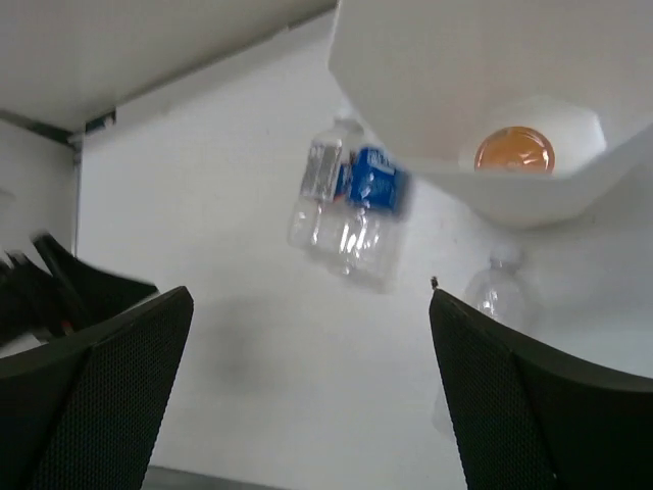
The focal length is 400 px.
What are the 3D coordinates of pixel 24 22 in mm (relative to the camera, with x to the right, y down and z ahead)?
(-461, -348, 605)

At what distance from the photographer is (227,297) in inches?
25.09

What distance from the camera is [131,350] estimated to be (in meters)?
0.104

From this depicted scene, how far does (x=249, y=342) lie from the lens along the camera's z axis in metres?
0.606

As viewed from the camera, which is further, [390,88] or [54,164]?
[54,164]

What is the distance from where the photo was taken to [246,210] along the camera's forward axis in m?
0.640

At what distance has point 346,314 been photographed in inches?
21.12

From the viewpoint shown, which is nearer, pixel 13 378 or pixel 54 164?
pixel 13 378

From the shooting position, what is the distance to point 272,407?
57.2 centimetres

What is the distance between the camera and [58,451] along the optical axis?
0.251 ft

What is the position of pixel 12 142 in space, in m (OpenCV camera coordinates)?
(-0.672, -0.233, 0.844)

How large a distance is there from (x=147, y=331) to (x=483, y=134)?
0.457 m

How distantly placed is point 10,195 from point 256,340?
2.138 ft

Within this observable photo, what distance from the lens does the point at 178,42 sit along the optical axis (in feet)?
2.223

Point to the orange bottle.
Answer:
[514, 150]

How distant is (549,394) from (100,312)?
39.5cm

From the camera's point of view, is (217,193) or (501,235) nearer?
(501,235)

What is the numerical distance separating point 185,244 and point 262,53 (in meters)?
0.349
